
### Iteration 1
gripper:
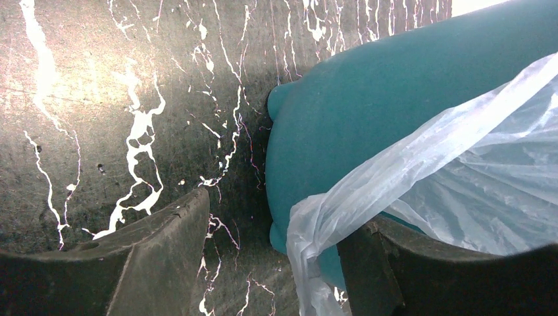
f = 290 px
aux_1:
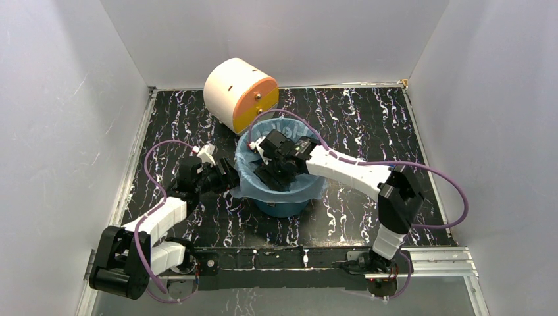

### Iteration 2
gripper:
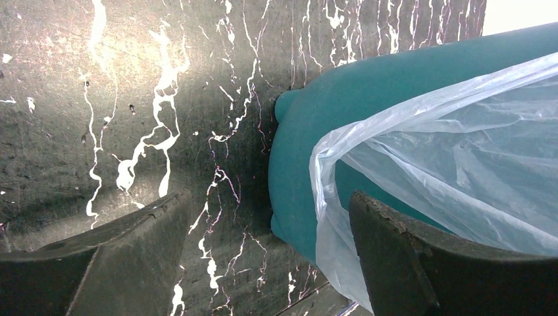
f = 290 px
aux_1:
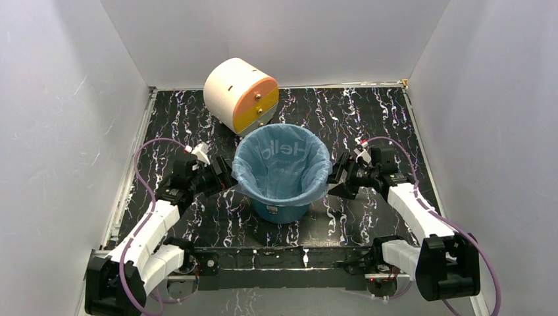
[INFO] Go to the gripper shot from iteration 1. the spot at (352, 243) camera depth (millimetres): 108
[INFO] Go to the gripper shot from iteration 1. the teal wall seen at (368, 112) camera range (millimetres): 145
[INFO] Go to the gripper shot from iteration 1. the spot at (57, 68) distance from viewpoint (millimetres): 135
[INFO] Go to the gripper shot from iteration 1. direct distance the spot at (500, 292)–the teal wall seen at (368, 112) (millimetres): 113
